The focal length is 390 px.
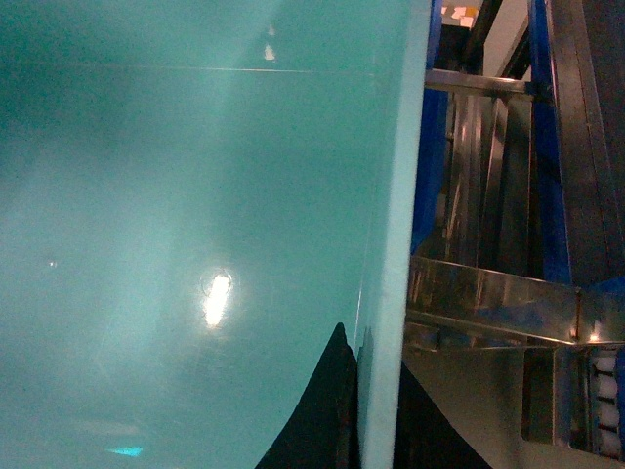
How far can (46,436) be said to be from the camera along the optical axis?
154mm

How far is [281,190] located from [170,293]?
63 millimetres

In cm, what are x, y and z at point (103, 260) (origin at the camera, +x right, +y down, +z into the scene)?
(-9.5, 0.7, 17.2)

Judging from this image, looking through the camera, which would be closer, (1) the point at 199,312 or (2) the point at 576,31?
(1) the point at 199,312

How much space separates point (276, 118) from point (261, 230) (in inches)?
2.05

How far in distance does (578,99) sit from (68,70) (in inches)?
15.59

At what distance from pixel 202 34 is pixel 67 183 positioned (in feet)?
0.30

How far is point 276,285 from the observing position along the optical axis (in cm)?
15.8

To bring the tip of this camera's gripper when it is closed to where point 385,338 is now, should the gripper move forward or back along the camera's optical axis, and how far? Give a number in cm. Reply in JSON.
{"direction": "back", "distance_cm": 3.1}

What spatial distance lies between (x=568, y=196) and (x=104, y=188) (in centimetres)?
33.6

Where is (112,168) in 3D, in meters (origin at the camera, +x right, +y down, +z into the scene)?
(-0.097, -0.035, 0.183)

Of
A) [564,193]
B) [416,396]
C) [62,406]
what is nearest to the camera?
[416,396]

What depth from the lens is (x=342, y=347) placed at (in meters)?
0.08

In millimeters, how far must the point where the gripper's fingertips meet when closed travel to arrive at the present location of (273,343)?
60

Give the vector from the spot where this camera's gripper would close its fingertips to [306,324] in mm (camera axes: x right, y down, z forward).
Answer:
(-15, 8, 51)

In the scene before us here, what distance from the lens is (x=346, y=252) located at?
0.516 feet

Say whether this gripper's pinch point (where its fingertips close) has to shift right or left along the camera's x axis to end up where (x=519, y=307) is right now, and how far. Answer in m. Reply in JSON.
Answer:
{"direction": "right", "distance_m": 0.115}

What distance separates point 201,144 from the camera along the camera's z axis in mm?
179

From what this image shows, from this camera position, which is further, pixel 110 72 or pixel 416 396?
pixel 110 72

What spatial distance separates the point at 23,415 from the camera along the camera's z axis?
157mm

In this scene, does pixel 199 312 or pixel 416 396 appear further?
pixel 199 312

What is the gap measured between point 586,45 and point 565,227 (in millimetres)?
188

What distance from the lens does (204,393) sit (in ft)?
0.49

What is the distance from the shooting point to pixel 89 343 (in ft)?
0.54

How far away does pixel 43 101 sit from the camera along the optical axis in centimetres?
19.7

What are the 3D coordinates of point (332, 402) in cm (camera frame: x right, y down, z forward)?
(0.2, 2.9, 7.2)

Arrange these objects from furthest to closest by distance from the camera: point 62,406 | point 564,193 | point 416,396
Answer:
1. point 564,193
2. point 62,406
3. point 416,396
